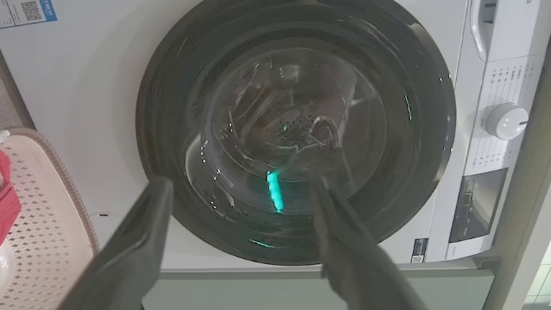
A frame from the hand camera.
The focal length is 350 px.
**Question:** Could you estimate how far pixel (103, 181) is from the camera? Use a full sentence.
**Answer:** The camera is separated from pixel (103, 181) by 0.656m.

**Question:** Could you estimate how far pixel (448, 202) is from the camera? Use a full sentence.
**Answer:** The camera is separated from pixel (448, 202) by 0.628m.

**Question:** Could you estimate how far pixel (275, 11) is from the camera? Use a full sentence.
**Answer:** The camera is separated from pixel (275, 11) by 0.462m.

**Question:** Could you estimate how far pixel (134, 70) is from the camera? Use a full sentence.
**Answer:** The camera is separated from pixel (134, 70) by 0.533m.

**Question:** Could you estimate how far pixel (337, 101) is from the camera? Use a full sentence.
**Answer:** The camera is separated from pixel (337, 101) by 0.564m.

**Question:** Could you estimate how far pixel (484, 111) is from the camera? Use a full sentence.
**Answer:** The camera is separated from pixel (484, 111) by 0.540m.

